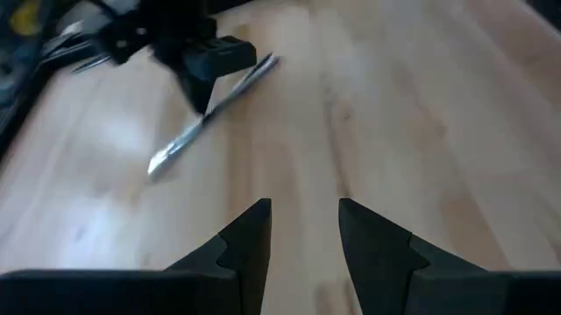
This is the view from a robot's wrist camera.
(1) does the silver knife fall within 200 millimetres of gripper tips
Solution: no
